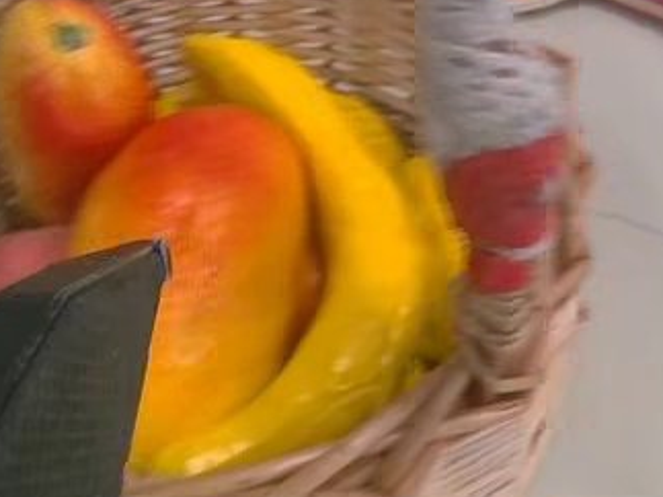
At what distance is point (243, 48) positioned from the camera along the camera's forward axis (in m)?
0.268

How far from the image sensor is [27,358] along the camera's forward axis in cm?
6.9

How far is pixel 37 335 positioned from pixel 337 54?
255 millimetres

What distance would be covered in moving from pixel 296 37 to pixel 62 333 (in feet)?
0.820

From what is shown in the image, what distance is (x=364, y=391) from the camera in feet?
0.650

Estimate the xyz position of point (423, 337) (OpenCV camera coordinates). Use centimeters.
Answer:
(2.5, 2.3, 21.4)

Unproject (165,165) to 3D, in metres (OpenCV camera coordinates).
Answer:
(-0.043, -0.022, 0.217)

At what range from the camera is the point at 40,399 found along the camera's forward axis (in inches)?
2.75

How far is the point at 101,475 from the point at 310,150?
16.8 cm

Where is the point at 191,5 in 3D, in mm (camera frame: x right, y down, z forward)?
(-50, -87, 291)

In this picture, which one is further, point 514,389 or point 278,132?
point 278,132

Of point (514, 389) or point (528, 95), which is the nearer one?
point (528, 95)

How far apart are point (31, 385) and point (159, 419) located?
12.6 centimetres

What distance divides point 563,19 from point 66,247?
28.0 centimetres

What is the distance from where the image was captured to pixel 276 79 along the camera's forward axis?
10.16 inches

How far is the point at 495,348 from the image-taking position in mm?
160

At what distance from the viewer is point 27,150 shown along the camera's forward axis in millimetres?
232

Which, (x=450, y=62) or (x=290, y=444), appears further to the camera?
(x=290, y=444)

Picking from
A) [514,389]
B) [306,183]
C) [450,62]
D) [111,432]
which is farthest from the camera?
[306,183]

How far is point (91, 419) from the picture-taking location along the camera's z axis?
0.264ft

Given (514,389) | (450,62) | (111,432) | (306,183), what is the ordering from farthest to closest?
(306,183) > (514,389) > (450,62) > (111,432)

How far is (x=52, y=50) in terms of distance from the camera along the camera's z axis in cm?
22.2

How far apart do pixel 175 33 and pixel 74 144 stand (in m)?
0.083
